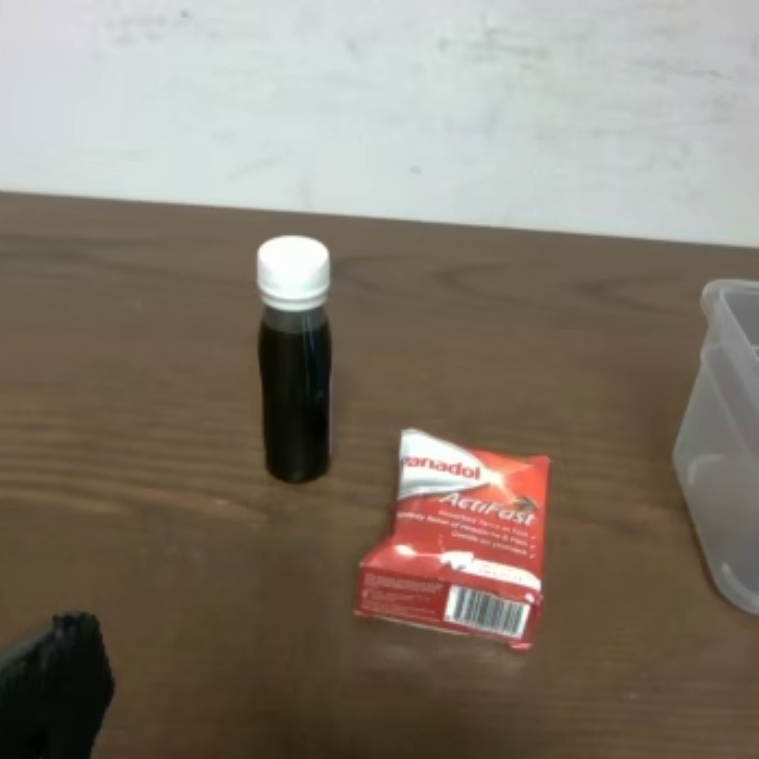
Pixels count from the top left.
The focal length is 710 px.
Which side of the gripper, from the camera's view, would an incorrect description put the white cap at (293, 258) on, left or right?
right
Which direction should a lid resting on the white cap at (293, 258) be shifted in the image to cover the red Panadol packet at (452, 574) instead, left or right?
right
